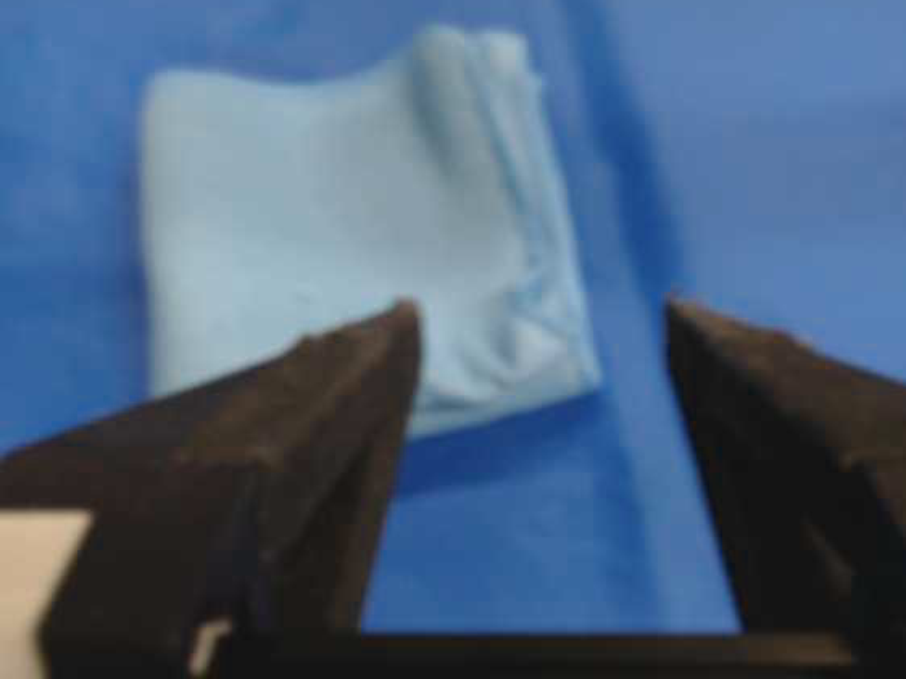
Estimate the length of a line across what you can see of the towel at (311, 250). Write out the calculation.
True size ≈ 14.0 cm
Opposite edges: (147, 278), (567, 209)
Size in the image = sqrt((567 - 147)^2 + (278 - 209)^2) = 426 px
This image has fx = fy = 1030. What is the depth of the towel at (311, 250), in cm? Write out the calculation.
Distance = focal length * true size / size in the image = 1030 * 14.0 / 426 = 33.8 cm
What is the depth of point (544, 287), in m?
0.319
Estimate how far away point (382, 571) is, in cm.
30.9
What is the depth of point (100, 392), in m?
0.344
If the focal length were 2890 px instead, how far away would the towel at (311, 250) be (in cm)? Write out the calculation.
Distance = focal length * true size / size in the image = 2890 * 14.0 / 426 = 95.0 cm
